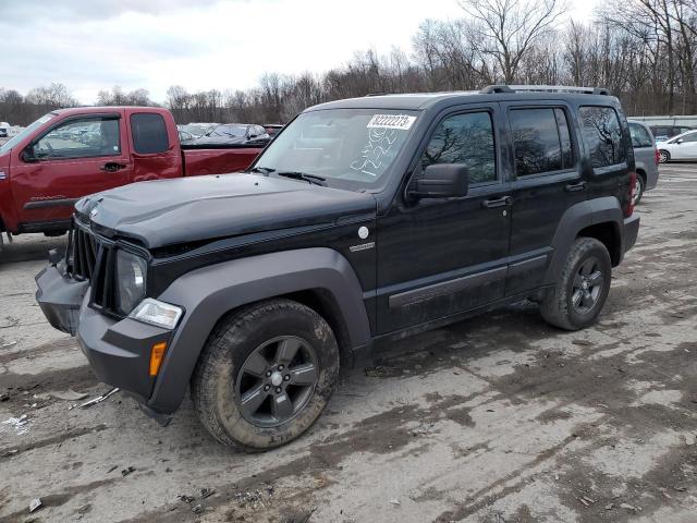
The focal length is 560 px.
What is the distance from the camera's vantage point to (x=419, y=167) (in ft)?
11.9

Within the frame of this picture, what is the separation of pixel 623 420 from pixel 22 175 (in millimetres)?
7170

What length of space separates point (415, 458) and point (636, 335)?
9.40 feet

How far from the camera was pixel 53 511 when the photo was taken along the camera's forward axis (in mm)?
2768

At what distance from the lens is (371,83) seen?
56.6m

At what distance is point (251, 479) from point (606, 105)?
4.35 m

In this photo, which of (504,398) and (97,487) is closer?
(97,487)

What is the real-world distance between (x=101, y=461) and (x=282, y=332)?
126 centimetres

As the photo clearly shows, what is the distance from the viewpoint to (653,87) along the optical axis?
46.6m

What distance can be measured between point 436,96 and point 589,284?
233 centimetres

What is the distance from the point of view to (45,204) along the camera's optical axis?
7266mm

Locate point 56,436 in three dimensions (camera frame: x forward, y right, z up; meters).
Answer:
(3.42, -1.77, -1.06)

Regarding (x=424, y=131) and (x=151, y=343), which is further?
(x=424, y=131)

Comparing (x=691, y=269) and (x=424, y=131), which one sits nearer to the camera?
(x=424, y=131)

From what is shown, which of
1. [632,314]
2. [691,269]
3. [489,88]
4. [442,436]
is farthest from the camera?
[691,269]

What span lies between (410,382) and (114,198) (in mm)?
2346

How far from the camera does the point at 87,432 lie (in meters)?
3.46

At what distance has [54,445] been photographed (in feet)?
10.9

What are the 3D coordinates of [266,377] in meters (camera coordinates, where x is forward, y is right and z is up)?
(3.14, -0.46, -0.65)

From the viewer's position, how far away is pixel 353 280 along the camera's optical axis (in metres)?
3.34

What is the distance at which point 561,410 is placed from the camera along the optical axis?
12.1ft

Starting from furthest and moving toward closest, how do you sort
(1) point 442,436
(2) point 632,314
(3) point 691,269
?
(3) point 691,269
(2) point 632,314
(1) point 442,436

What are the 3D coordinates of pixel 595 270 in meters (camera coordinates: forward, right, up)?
(5.05, 2.21, -0.08)
